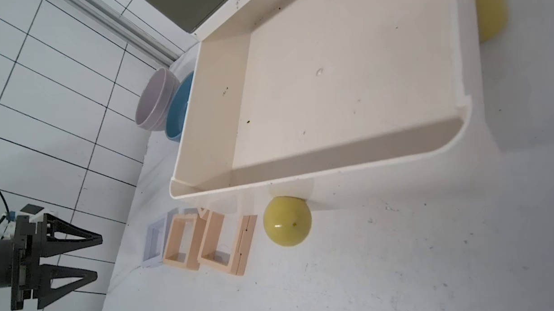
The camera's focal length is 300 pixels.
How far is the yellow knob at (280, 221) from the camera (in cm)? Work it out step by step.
Real size ≈ 2.8 cm
Edges: (263, 221), (311, 221)
Size in pixels = 311 - 263 = 48 px
Distance from the camera = focal length * real size / size in pixels = 300 * 2.8 / 48 = 17.5 cm
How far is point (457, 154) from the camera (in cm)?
10.3
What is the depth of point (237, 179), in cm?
26.1
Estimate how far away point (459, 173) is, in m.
0.117
